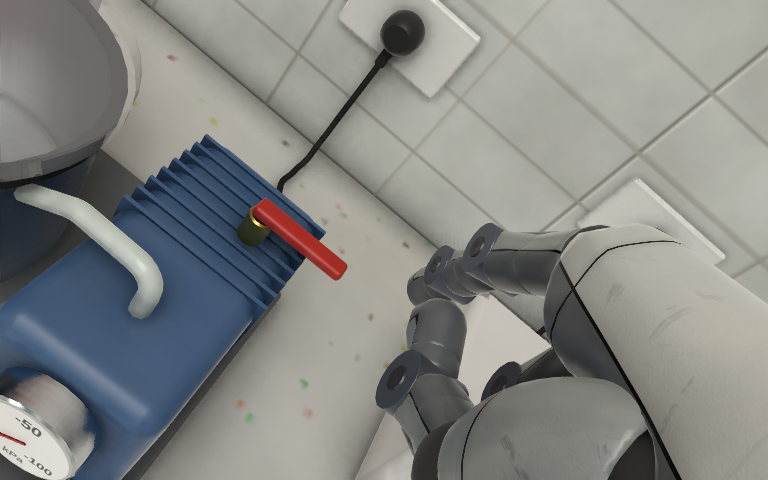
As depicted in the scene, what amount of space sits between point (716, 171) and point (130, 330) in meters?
0.489

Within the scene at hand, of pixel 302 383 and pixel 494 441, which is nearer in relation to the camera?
pixel 494 441

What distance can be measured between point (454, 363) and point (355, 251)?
479 mm

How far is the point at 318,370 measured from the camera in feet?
1.760

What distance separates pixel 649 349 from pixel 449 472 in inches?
1.66

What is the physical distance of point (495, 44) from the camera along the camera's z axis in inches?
22.66

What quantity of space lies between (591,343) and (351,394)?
0.448 metres

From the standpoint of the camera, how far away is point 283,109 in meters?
0.689

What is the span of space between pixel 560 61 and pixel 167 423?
1.403ft

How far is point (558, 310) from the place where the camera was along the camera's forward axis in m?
0.125

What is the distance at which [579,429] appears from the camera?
0.094m

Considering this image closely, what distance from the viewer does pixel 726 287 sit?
0.107 meters

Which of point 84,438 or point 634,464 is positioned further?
point 84,438

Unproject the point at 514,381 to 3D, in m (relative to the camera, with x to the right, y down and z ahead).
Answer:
(0.034, 0.037, 0.171)

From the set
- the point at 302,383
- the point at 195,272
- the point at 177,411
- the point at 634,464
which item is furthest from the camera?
the point at 302,383

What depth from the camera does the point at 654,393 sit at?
92mm

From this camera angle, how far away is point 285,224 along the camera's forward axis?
395 mm

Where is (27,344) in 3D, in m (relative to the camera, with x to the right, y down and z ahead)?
(-0.167, 0.049, 0.308)

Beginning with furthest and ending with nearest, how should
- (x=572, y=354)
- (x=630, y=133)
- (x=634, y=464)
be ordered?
1. (x=630, y=133)
2. (x=572, y=354)
3. (x=634, y=464)

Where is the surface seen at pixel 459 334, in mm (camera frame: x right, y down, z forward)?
(20, 25, 173)

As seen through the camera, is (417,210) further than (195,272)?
Yes

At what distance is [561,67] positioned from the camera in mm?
566

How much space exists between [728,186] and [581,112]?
0.465ft
